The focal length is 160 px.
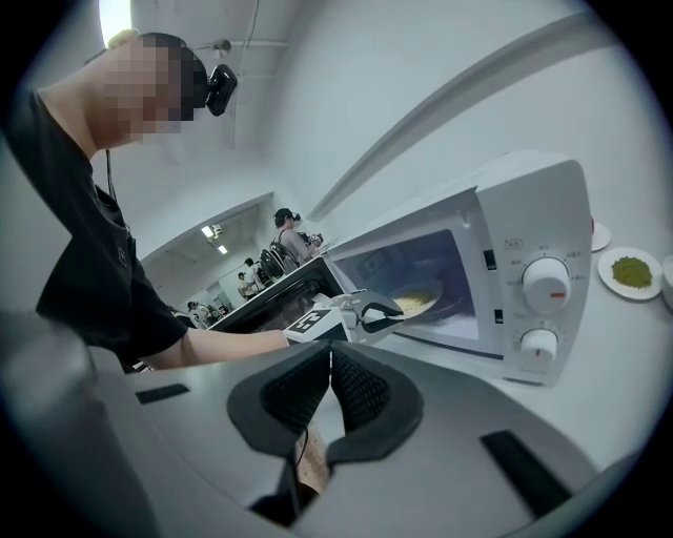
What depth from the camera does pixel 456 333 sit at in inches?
8.50

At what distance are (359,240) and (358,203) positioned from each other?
160.1 cm

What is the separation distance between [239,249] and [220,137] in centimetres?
345.2

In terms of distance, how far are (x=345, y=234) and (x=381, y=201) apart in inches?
32.15

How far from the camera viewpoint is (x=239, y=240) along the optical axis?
4.625 metres

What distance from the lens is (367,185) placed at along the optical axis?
148.1 centimetres

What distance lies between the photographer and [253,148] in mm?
2185

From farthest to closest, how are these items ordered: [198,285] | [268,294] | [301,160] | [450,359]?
1. [198,285]
2. [301,160]
3. [268,294]
4. [450,359]

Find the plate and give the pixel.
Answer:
(420, 304)

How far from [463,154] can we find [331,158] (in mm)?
1152

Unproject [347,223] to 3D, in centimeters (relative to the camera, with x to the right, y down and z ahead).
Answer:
(15.4, -56.4, 203.6)

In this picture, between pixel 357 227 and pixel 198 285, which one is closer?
pixel 357 227

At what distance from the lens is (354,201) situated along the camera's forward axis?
1.729 m

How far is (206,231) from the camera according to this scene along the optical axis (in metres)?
3.348

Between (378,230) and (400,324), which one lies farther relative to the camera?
(400,324)

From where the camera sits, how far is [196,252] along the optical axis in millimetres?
3925

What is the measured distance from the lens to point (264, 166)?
226.3 centimetres

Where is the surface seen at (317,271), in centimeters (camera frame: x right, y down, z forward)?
(-4.7, 1.3, 39.4)
